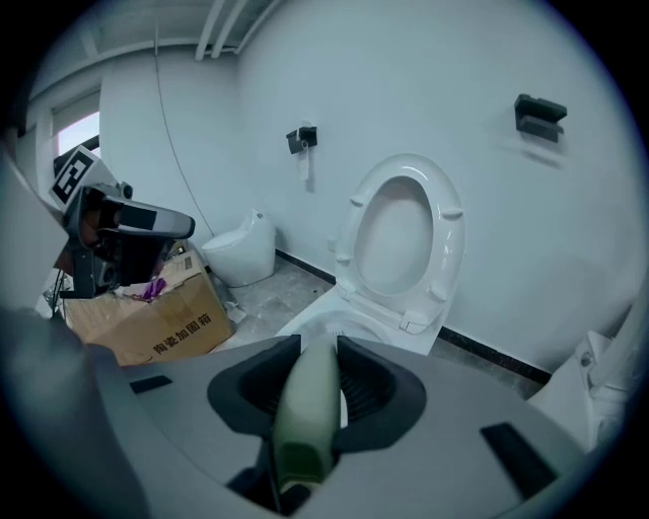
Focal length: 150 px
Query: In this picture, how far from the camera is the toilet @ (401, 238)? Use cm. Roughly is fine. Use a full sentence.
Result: Judging by eye, the toilet @ (401, 238) is 41 centimeters from the camera.
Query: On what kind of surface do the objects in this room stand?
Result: They stand on a grey floor.
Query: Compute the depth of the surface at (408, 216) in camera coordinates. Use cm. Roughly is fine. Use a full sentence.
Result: Along the camera's viewing axis, the surface at (408, 216) is 38 centimeters out.
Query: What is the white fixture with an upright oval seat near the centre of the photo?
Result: A toilet
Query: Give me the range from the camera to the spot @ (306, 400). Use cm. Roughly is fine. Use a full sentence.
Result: The distance from the camera to the spot @ (306, 400) is 7 centimeters.
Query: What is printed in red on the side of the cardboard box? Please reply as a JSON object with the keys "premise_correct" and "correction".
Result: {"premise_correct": false, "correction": "The printing on the side of the cardboard box is black, not red, and it consists of large characters."}
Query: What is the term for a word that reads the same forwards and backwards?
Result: A palindrome
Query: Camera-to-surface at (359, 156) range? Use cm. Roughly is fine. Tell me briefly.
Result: The depth of the surface at (359, 156) is 68 centimeters.
